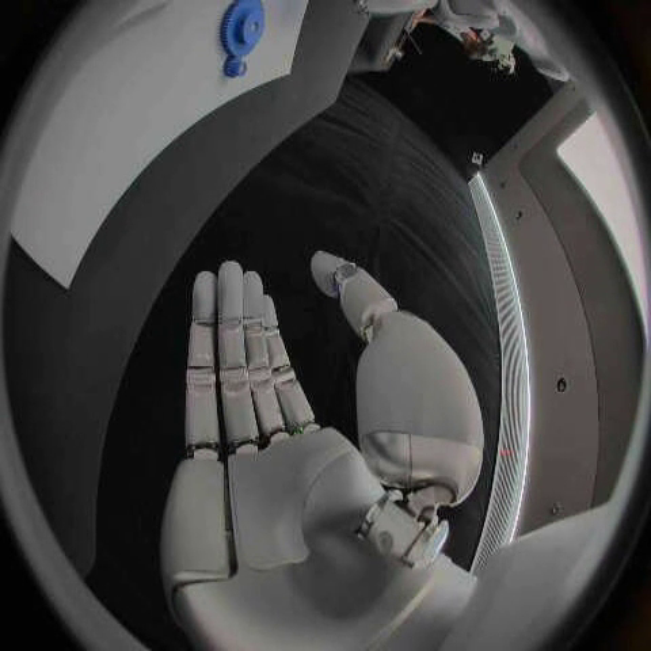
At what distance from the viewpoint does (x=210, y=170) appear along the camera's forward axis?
198mm

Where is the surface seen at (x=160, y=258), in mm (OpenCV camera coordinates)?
(-212, -70, 181)

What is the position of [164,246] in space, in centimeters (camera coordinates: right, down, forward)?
(-20.6, -8.3, 18.1)

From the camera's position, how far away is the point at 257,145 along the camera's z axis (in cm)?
27.2

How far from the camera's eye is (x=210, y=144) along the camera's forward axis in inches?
6.64

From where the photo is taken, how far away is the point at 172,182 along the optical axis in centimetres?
14.5

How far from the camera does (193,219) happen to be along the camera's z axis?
216 millimetres

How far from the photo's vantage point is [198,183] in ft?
0.62

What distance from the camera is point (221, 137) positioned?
0.18m

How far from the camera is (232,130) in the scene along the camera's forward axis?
0.19 meters

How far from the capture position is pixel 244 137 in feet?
0.74

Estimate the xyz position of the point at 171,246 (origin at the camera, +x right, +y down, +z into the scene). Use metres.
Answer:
(-0.207, -0.087, 0.195)
